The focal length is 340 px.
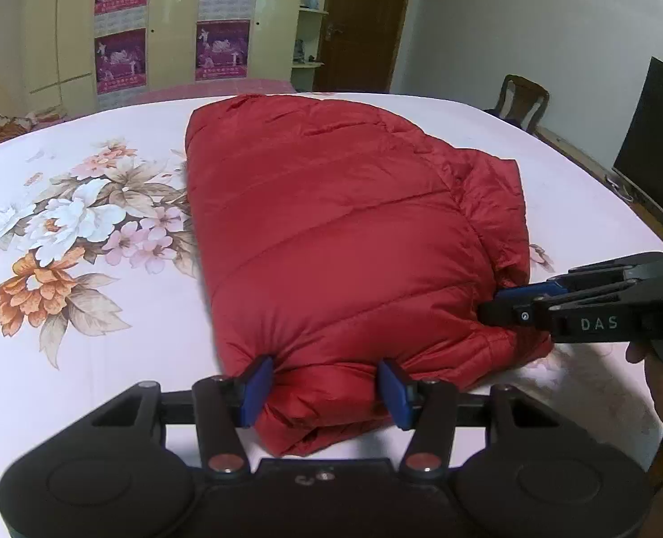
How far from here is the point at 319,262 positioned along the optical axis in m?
0.17

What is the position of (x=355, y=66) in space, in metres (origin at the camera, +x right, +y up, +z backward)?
(0.244, 1.981, -2.840)

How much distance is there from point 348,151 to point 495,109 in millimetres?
2478

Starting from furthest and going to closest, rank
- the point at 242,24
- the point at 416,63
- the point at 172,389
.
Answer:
the point at 416,63 > the point at 242,24 > the point at 172,389

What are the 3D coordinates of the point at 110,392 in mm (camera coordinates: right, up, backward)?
(-119, -65, -143)

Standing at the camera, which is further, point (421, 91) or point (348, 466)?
point (421, 91)

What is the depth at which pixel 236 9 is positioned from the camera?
1758mm

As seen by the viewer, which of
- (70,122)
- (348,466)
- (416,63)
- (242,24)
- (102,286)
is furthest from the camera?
(416,63)

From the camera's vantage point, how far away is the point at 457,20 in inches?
85.32

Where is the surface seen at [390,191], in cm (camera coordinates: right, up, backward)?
(3.9, 5.2, -21.7)

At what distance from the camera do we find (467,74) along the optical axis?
2313 millimetres

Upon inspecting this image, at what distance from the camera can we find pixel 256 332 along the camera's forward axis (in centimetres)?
15.4

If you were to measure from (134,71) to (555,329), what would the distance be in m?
2.63

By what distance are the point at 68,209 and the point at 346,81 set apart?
3246 mm

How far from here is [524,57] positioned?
1.77 meters

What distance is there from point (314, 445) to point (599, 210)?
625 millimetres

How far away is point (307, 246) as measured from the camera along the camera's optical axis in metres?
0.18

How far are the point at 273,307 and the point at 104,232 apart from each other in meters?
0.18

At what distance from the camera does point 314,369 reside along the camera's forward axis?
147 millimetres

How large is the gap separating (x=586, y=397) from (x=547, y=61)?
2.48 meters

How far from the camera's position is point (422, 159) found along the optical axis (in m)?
0.25

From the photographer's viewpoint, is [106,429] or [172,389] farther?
[172,389]

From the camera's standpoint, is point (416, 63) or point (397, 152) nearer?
point (397, 152)
